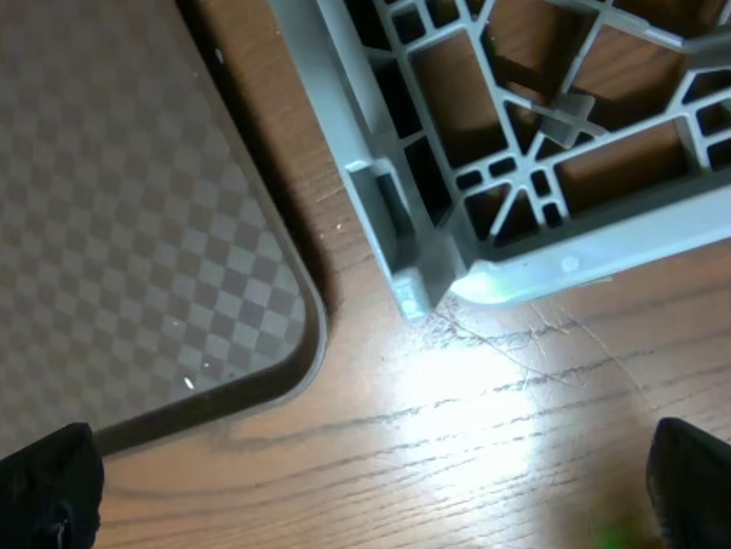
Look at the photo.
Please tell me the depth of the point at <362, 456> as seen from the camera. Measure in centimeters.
29.3 centimeters
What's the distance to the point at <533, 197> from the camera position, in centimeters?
21.9 centimeters
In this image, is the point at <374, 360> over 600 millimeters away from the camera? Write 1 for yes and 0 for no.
0
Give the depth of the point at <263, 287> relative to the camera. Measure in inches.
10.8 inches
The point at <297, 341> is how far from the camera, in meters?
0.279 meters
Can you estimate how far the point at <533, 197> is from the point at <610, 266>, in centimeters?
3.8 centimeters
